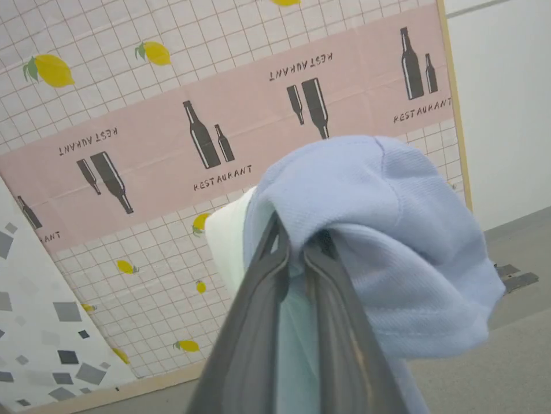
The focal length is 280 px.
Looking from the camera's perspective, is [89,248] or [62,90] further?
[89,248]

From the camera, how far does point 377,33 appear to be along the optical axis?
69.2cm

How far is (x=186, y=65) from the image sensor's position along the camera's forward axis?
69.0 centimetres

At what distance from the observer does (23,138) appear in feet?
2.369

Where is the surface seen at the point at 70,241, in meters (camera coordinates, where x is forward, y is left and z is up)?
(0.827, 0.595, -0.099)

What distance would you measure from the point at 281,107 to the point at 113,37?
1.440 feet

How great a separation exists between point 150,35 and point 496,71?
1091 millimetres

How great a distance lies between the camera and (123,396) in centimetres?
104.9

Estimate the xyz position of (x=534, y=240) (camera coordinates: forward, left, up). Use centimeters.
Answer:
(106.4, -103.5, -13.3)

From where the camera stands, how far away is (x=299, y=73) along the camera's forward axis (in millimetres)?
712

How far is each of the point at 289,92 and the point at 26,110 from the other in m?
0.673

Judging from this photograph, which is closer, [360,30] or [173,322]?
[360,30]

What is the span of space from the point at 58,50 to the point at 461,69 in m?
1.179

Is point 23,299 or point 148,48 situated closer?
point 148,48

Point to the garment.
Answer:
(378, 229)

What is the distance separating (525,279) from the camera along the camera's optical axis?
0.930 m

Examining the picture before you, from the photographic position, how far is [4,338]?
0.929 m

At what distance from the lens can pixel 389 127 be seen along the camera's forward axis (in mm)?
771
